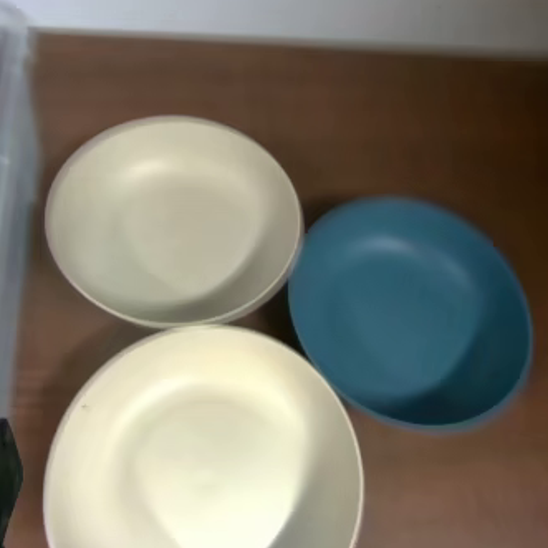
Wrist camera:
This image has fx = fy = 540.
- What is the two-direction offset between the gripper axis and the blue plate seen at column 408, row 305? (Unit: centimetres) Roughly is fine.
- right 11 cm, then down 17 cm
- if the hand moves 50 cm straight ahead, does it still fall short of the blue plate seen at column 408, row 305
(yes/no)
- no
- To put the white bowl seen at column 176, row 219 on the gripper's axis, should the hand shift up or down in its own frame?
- down
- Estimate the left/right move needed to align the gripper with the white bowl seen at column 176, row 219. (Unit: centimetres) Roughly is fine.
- left 9 cm
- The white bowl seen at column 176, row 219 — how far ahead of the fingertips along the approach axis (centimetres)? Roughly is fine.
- 38 cm
